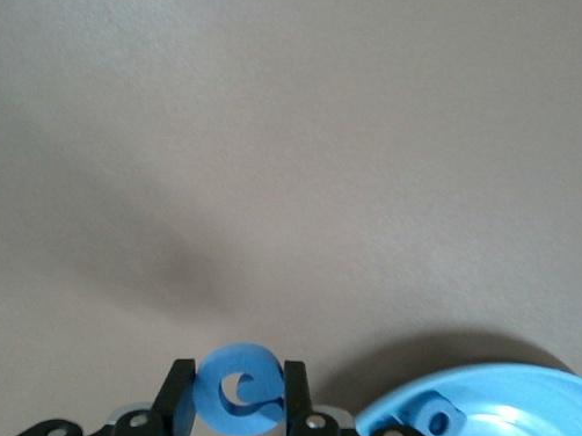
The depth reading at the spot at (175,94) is 20 cm.
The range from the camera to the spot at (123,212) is 21 cm.
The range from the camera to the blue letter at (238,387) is 14 cm.
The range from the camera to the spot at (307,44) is 20 cm.
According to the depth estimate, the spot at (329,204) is 21 cm from the camera.
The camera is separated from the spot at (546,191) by 22 cm.
